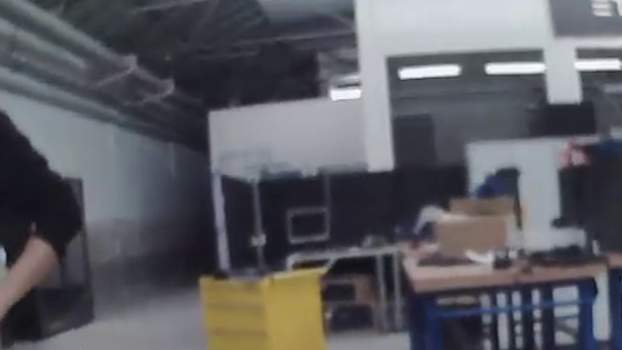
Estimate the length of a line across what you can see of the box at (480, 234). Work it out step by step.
Real span ~ 38.0 cm
Opposite edges: (436, 239), (506, 232)
Span in the image = sqrt((506 - 436)**2 + (239 - 232)**2) = 70 px
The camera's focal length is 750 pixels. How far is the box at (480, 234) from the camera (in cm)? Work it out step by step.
Distance = focal length * real span / span in the image = 750 * 38.0 / 70 = 407.1 cm
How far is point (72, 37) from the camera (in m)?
6.700
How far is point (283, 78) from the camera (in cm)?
947.0
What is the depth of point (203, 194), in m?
9.806
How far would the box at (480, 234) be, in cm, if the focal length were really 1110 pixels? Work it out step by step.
Distance = focal length * real span / span in the image = 1110 * 38.0 / 70 = 602.6 cm
